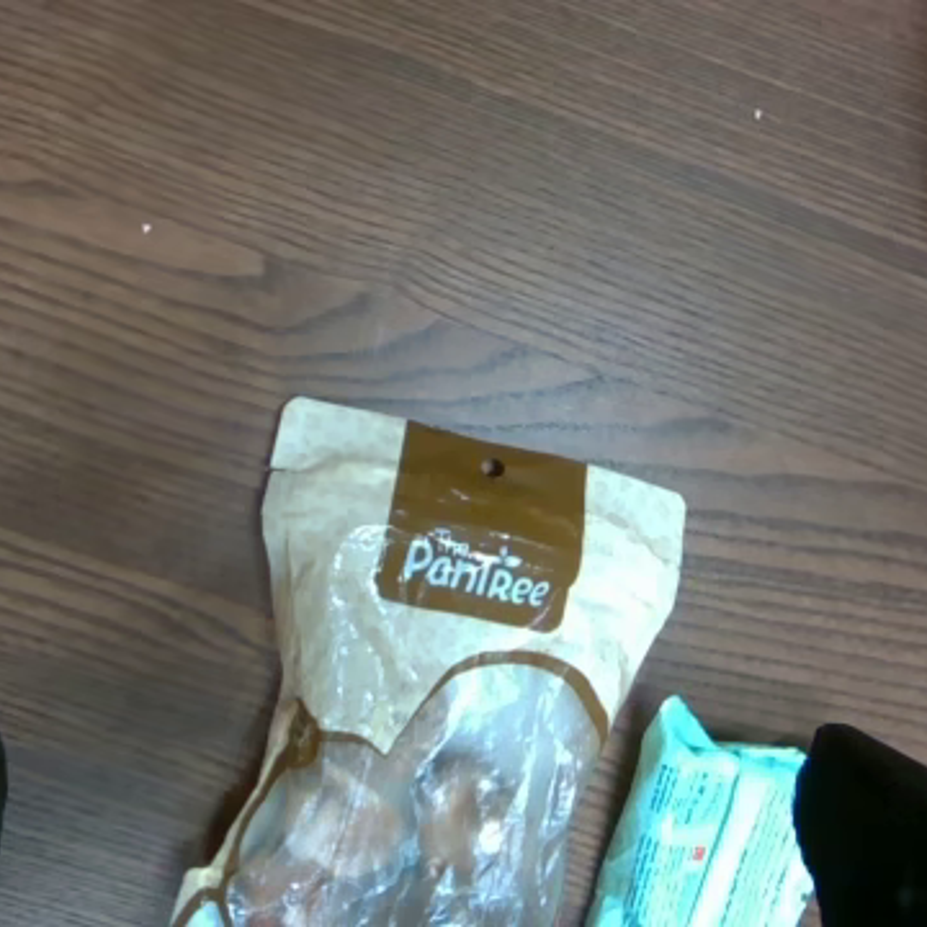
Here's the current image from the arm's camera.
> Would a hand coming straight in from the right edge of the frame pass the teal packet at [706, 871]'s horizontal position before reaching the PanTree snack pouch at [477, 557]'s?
Yes.
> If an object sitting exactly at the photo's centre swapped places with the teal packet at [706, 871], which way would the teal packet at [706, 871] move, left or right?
Left.
